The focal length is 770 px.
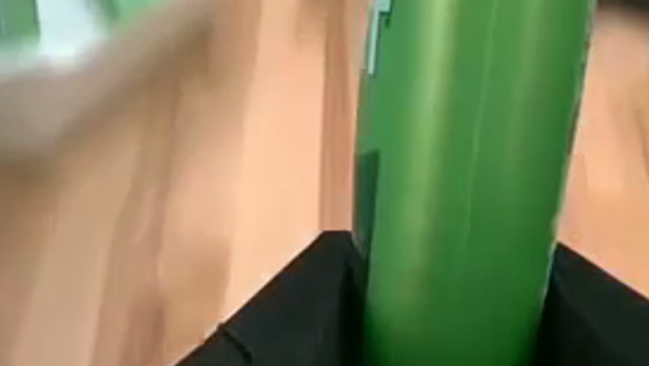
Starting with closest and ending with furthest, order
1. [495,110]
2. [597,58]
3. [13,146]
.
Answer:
1. [495,110]
2. [13,146]
3. [597,58]

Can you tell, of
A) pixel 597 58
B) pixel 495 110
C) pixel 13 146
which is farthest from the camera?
pixel 597 58

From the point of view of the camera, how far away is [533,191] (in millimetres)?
82

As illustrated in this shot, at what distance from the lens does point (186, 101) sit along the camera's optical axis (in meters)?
0.444

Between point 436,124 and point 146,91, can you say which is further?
point 146,91

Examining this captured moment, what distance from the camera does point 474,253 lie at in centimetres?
8.3

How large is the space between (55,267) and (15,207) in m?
0.039

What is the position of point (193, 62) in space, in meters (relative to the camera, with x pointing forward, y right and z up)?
(0.461, -0.078, 0.072)

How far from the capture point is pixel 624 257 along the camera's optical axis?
455 millimetres

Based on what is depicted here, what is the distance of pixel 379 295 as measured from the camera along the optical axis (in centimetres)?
8.8

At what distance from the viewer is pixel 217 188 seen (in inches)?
16.40

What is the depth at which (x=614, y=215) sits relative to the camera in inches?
18.54

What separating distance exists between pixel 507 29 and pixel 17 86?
0.312 metres

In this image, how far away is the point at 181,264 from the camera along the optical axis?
387 mm

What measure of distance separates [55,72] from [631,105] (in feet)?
1.258

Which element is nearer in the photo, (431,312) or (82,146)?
(431,312)

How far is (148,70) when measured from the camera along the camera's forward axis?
0.450 m

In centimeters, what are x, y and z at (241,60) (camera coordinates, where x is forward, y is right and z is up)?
(47.0, -5.0, 7.5)

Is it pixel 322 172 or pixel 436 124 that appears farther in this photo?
pixel 322 172

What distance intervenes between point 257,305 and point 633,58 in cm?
54.8

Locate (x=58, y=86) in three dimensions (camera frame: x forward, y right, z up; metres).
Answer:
(0.369, -0.126, 0.046)

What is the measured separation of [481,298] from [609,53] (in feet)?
1.731

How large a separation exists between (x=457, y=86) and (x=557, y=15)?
0.042ft
